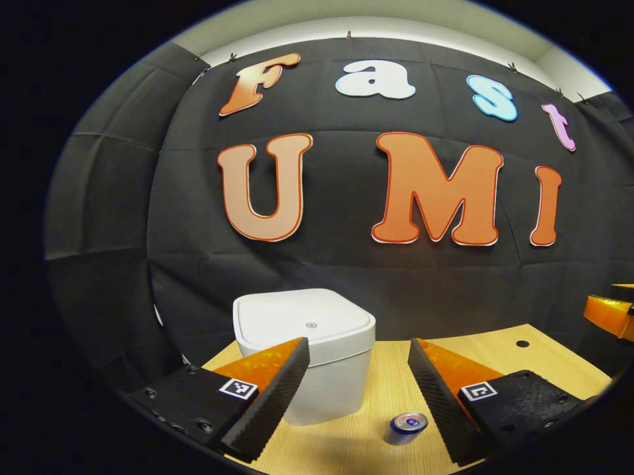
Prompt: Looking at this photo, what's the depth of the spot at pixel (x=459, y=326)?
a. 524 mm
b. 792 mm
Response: a.

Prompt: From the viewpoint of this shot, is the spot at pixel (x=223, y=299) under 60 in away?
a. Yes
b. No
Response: a.

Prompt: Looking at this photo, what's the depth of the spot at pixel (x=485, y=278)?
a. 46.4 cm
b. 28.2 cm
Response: a.

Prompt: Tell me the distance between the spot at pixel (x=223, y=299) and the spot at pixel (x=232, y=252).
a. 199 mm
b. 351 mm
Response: a.

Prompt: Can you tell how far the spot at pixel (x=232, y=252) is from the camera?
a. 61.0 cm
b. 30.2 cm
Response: a.

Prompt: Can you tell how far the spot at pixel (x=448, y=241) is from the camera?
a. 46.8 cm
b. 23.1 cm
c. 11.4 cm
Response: a.

